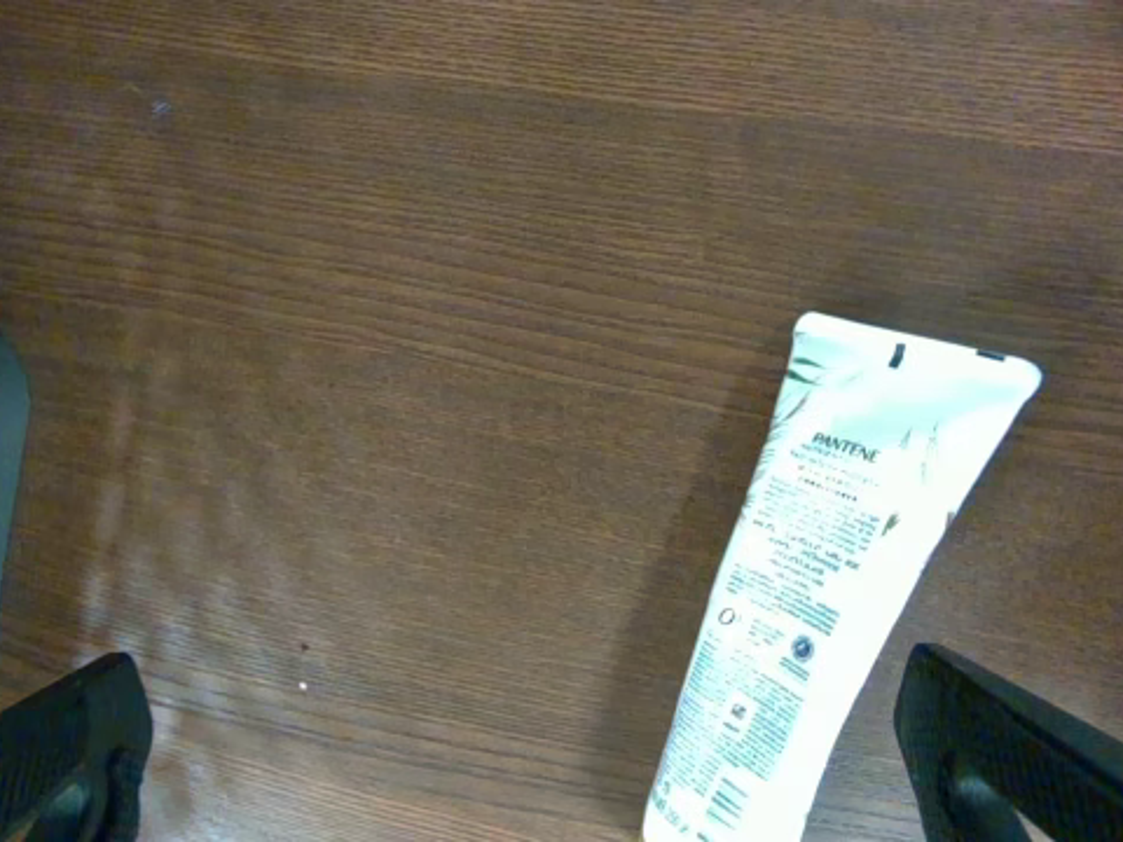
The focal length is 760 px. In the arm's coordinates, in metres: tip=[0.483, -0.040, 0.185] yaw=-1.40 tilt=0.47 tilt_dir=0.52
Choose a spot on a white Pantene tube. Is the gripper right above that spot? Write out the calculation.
White Pantene tube: pixel (897, 405)
Going straight down, the gripper lands at: (612, 503)
Offset right in the picture ~ 0.089 m
Offset up in the picture ~ 0.037 m
Picture right, in the arm's axes = (cos(yaw), sin(yaw)) = (cos(-1.40), sin(-1.40)) = (0.170, -0.985)
Picture up, in the arm's axes = (-sin(yaw), cos(yaw)) = (0.985, 0.170)
Move = offset right * picture right + offset up * picture up = 0.089 * (0.170, -0.985) + 0.037 * (0.985, 0.170) = (0.052, -0.081) m
New position = tip + move = (0.483, -0.040) + (0.052, -0.081) = (0.535, -0.121) m
Distance to move = sqrt(0.052**2 + (-0.081)**2) = 0.096 m
Lined up (within 0.02 m)? 0.096 >= 0.02, so no
